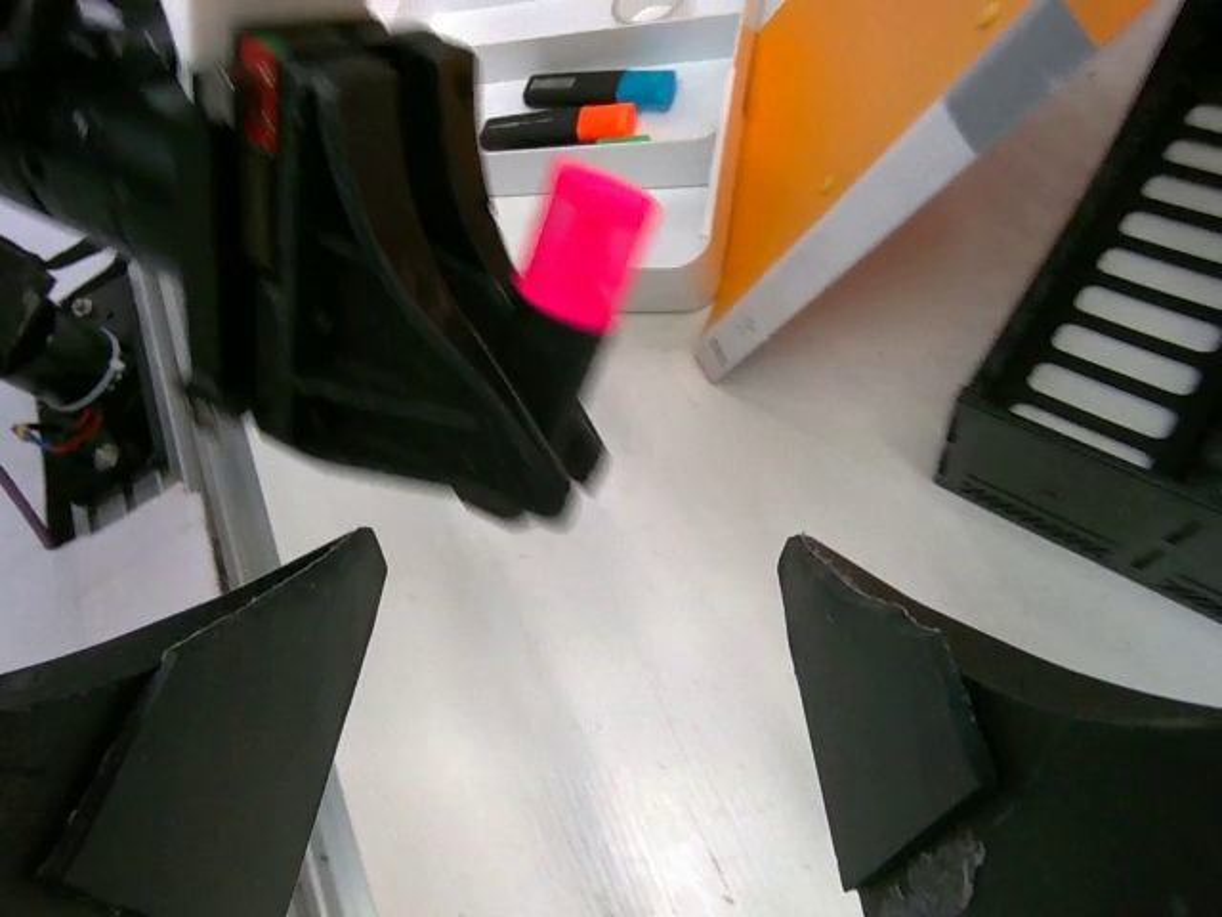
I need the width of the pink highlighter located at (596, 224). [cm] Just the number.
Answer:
2.5
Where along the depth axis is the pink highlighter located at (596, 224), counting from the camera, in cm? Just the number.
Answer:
16.8
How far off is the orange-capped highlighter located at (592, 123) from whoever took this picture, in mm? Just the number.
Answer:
466
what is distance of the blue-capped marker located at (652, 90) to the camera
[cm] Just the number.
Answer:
46.3
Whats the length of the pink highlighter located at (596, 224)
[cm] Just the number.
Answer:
5.5
